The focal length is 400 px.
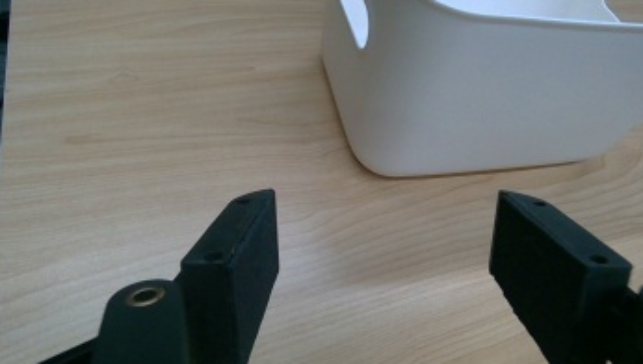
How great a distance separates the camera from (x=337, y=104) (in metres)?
0.327

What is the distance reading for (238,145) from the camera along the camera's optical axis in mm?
307

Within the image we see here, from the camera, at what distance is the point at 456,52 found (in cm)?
20.3

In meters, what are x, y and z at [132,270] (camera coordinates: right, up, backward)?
(-0.111, -0.052, -0.243)

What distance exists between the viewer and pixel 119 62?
33.8 centimetres

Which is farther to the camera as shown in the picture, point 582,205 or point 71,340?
point 582,205

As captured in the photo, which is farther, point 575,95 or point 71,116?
point 71,116

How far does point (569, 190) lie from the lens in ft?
1.097

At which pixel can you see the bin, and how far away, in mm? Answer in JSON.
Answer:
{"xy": [511, 93], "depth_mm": 237}

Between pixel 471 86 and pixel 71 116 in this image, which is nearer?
pixel 471 86

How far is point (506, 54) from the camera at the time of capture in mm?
207

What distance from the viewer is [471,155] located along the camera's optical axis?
0.295 meters

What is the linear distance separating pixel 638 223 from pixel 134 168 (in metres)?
0.404

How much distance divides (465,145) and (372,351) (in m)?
0.153

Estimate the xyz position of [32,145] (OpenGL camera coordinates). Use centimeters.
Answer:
(-19.2, 2.4, -28.1)

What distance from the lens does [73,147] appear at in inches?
11.23

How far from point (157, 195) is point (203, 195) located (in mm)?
29

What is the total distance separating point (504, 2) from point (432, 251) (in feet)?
0.893
